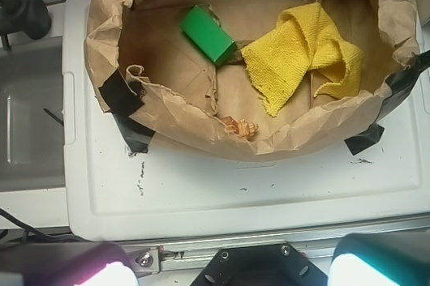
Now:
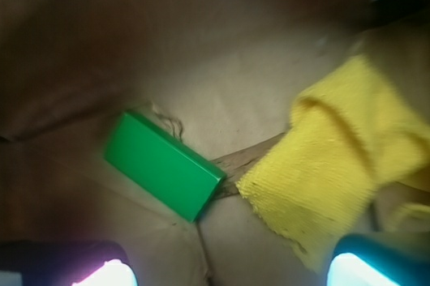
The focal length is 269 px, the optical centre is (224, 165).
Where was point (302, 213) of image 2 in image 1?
[270, 74]
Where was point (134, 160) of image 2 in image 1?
[194, 27]
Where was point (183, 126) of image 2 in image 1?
[221, 24]
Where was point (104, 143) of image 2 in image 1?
[178, 23]
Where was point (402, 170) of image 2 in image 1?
[326, 61]
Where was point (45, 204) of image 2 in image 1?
[138, 45]
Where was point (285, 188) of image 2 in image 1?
[264, 56]
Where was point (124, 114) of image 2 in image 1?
[196, 5]
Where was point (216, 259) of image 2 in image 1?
[220, 95]
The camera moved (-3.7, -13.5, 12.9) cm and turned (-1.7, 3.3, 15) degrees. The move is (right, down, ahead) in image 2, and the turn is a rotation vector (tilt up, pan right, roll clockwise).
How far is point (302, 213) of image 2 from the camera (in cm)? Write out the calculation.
Same point in image 1: (270, 74)
Lens distortion: small
Corrected for the turn = (270, 74) rotated by (1.7, -3.3, -15) degrees = (229, 59)
Shift in y = 59 − 213 = -154 px
Pixels from centre = 59 − 165 = -106 px
Depth = (focal length × move down − pixels from centre × move ahead) ÷ shift = (269 × (-13.5) − (-106) × 12.9) ÷ (-154) = (-3631.5 − (-1367.4)) ÷ (-154) = -2264.1 ÷ (-154) = 14.7 cm
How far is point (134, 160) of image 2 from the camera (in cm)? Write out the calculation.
Same point in image 1: (194, 27)
Lens distortion: small
Corrected for the turn = (194, 27) rotated by (1.7, -3.3, -15) degrees = (141, 30)
Shift in y = 30 − 160 = -130 px
Pixels from centre = 30 − 165 = -135 px
Depth = (focal length × move down − pixels from centre × move ahead) ÷ shift = (269 × (-13.5) − (-135) × 12.9) ÷ (-130) = (-3631.5 − (-1741.5)) ÷ (-130) = -1890 ÷ (-130) = 14.5 cm
